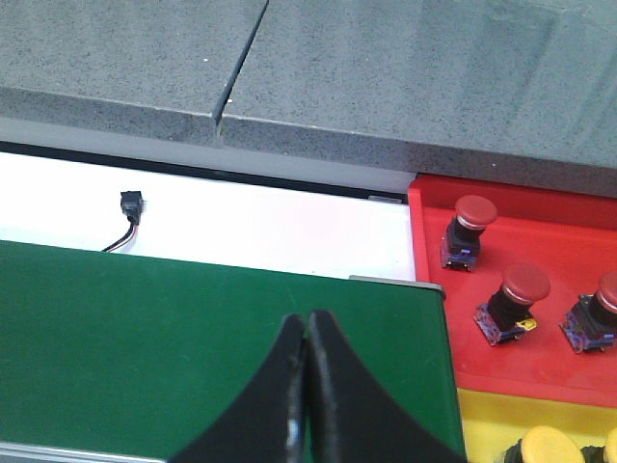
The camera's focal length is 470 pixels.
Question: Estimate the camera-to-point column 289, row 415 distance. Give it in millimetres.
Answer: 71 millimeters.

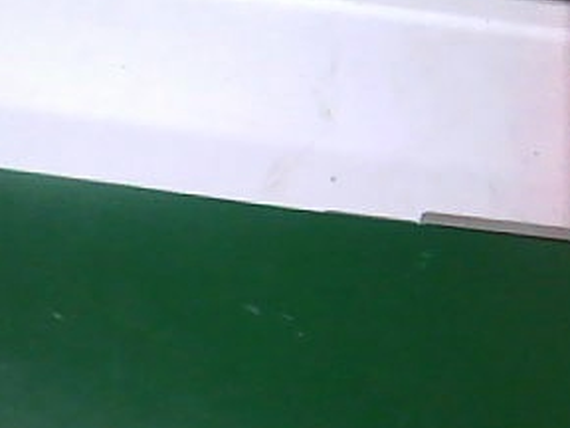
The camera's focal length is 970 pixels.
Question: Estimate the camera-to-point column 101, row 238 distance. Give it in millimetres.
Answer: 319 millimeters.

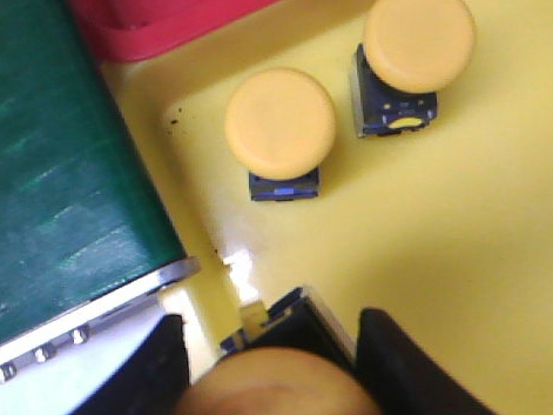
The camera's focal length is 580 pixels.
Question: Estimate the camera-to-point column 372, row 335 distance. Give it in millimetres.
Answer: 103 millimeters.

